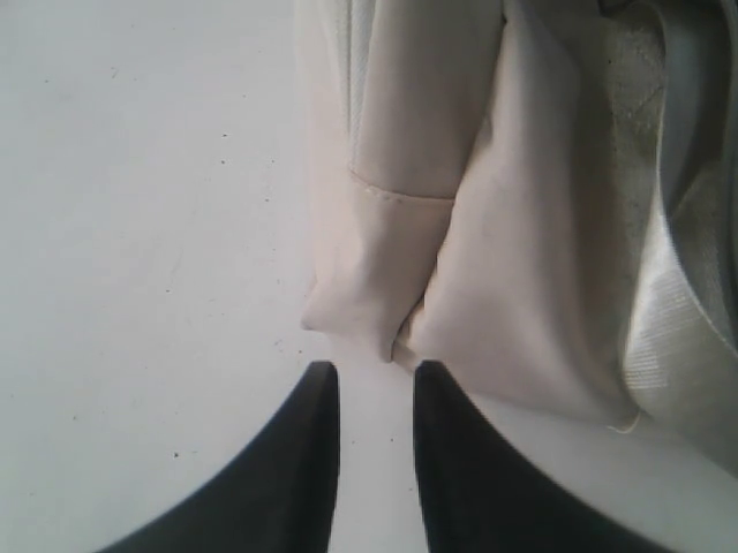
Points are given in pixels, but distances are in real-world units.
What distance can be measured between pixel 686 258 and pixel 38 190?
0.35 metres

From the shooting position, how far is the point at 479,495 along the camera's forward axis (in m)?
0.08

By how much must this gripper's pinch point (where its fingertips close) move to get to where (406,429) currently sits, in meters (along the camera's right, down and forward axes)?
(0.012, 0.033, 0.086)

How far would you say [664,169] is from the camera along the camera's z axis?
0.14 meters

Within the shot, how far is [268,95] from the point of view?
0.37 metres

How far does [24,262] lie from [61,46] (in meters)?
0.25

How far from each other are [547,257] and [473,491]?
72 millimetres

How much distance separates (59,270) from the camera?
0.30 metres

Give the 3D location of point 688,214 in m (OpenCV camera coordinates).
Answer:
(0.087, -0.010, 0.154)

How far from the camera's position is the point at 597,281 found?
0.15 m

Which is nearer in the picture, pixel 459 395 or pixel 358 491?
pixel 459 395

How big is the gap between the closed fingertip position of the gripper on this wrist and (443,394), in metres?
0.02

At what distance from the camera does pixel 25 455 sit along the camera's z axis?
23.0 centimetres

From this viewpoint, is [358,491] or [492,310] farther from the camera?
[358,491]

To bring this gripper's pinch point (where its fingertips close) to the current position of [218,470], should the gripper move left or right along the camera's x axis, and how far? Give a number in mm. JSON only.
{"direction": "left", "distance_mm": 22}

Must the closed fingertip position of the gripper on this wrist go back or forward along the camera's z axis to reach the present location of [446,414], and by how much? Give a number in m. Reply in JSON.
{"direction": "back", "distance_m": 0.021}

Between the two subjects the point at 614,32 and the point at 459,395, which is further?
the point at 614,32

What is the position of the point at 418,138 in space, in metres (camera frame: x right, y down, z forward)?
(0.013, -0.028, 0.142)

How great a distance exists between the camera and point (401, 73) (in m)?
0.13

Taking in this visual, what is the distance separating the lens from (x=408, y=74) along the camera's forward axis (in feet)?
0.43

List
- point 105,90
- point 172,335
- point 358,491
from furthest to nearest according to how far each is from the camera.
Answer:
1. point 105,90
2. point 172,335
3. point 358,491

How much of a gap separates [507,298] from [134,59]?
1.287 ft

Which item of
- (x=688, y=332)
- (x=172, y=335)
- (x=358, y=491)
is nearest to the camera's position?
(x=688, y=332)

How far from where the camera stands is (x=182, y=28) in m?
0.45

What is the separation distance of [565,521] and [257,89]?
35.2 cm

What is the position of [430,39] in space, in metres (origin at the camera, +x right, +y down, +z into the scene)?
(0.014, -0.048, 0.129)

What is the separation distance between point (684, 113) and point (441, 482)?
4.44 inches
